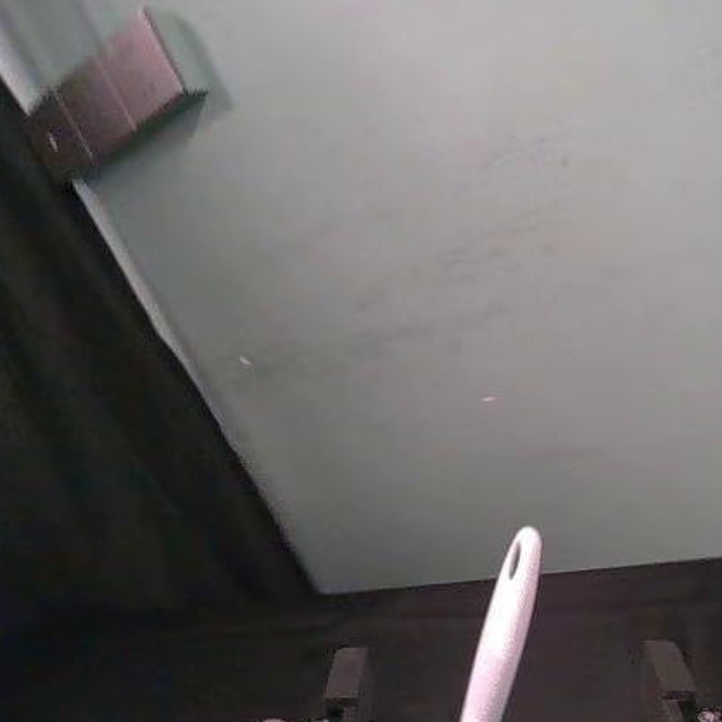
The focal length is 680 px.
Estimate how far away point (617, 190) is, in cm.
64.7
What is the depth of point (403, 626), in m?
0.490
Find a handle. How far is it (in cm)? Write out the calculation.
Location: (517, 586)
Edges: (473, 668), (513, 678)
Apparent span = sqrt((513 - 473)^2 + (678 - 668)^2) = 41 px
Real span: about 1.2 cm
Depth = focal length * real span / apparent span = 680 * 1.2 / 41 = 19.9 cm
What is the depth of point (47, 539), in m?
0.883
